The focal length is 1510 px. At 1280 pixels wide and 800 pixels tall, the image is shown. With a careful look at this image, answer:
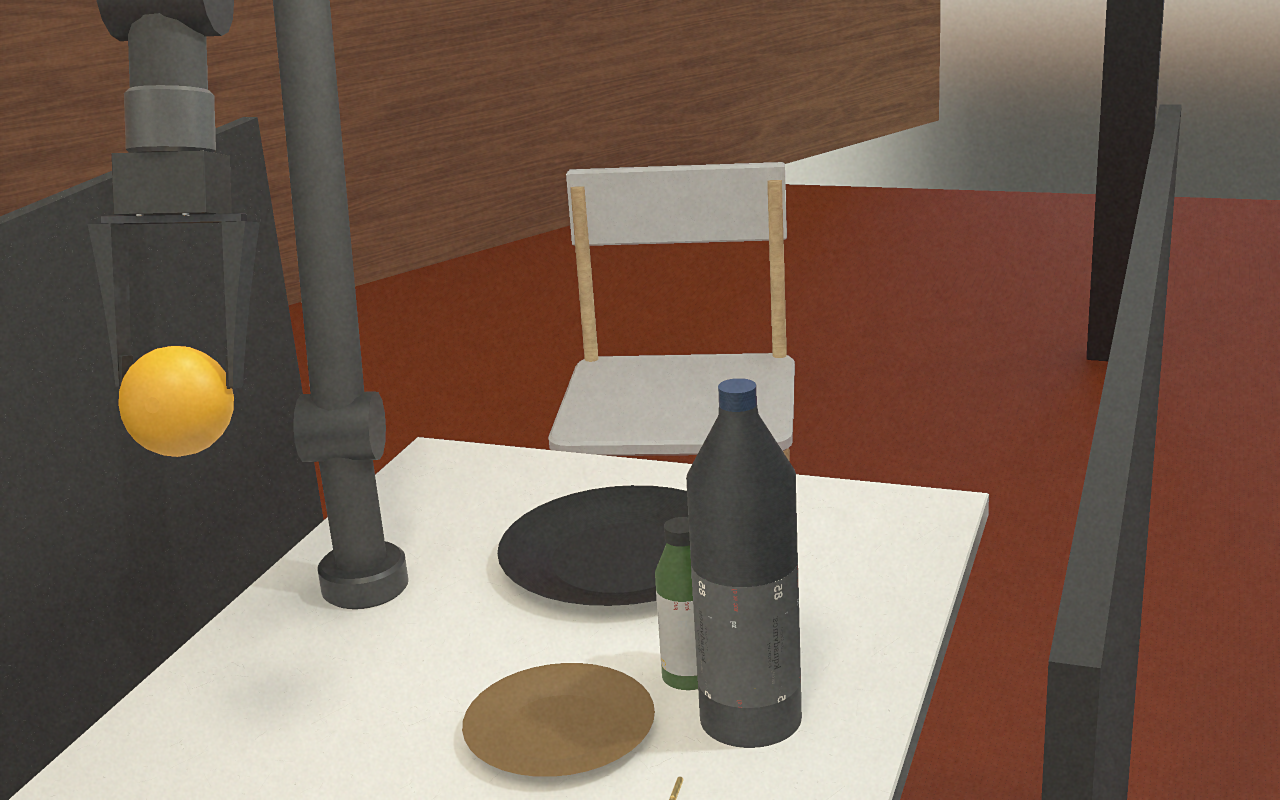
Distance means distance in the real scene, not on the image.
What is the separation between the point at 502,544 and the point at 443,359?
9.375 ft

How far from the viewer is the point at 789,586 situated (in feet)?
4.015

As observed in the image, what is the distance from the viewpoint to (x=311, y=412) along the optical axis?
4.766 feet

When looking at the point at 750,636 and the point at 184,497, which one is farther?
the point at 184,497

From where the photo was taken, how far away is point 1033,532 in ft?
10.597

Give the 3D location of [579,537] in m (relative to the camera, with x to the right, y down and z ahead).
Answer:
(-0.065, 0.147, 1.617)

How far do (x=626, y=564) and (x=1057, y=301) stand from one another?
324.3 centimetres

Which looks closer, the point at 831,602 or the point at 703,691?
the point at 703,691

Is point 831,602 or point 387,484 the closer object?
point 831,602

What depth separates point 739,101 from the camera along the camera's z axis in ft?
19.429

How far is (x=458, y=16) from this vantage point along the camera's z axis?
503.1 cm

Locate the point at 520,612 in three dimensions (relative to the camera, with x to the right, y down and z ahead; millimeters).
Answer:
(-118, 210, 1491)

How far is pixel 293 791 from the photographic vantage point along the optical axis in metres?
1.251

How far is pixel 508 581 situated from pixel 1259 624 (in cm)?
185.8

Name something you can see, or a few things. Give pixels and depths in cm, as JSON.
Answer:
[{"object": "plate", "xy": [558, 719], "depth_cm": 131.4}]

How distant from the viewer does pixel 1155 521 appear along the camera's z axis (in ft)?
10.631

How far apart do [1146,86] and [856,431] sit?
1.119 metres

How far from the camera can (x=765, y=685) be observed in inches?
48.94
